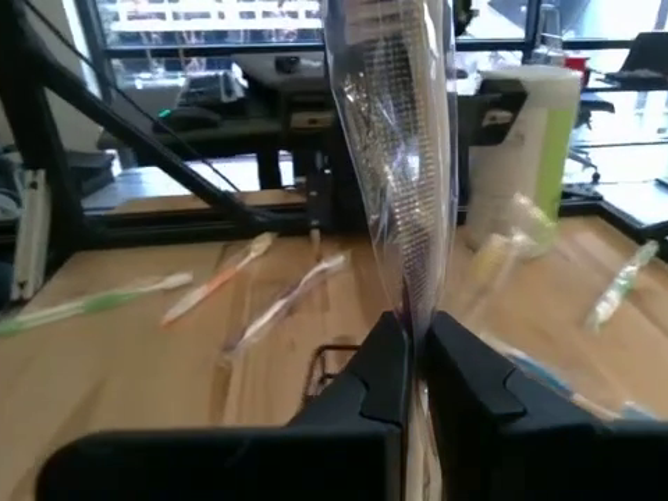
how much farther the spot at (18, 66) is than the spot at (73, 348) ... 8 cm
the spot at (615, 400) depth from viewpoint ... 33 cm
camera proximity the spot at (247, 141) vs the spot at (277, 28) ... the spot at (247, 141)
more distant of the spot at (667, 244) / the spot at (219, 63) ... the spot at (219, 63)
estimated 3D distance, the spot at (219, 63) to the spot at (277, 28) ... 50 cm
